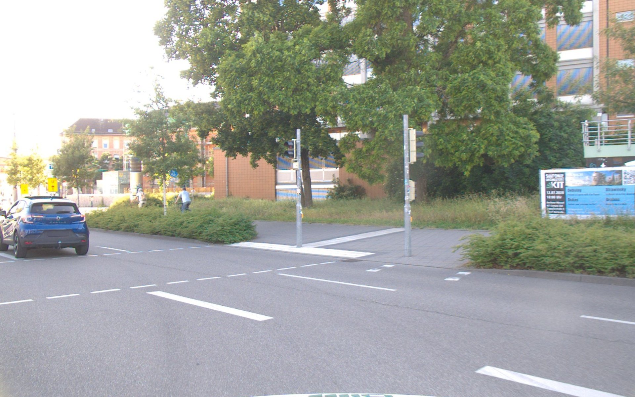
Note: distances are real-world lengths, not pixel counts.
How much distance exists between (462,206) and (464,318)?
14016mm

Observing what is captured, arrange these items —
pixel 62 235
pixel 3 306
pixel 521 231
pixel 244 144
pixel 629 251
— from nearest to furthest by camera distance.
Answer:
pixel 3 306 → pixel 629 251 → pixel 521 231 → pixel 62 235 → pixel 244 144

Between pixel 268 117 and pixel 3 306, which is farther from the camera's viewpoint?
pixel 268 117

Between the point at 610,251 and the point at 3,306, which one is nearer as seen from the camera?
the point at 3,306

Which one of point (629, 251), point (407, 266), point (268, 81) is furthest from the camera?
point (268, 81)

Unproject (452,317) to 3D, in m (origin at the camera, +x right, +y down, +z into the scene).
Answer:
(1.70, 1.52, 6.98)

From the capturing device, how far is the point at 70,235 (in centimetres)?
1418

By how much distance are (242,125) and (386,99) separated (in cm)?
777

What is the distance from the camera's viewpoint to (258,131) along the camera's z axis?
25973 mm

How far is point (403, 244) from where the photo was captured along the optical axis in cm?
1604

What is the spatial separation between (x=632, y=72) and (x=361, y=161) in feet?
43.8

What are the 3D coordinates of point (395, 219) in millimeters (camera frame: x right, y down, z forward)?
(3022, 957, 22143)

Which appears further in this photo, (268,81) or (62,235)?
(268,81)

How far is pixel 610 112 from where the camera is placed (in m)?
9.96

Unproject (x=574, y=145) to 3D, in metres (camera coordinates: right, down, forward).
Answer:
(12.73, -2.40, 26.98)

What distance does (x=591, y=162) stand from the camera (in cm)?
1964

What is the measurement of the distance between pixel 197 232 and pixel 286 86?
677 centimetres

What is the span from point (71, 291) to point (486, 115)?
1738 cm

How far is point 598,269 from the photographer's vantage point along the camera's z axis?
34.3ft

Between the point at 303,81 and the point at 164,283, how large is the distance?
13.4 metres

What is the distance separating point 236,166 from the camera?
44.9 meters

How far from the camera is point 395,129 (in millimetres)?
21246

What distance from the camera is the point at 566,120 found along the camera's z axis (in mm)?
27337
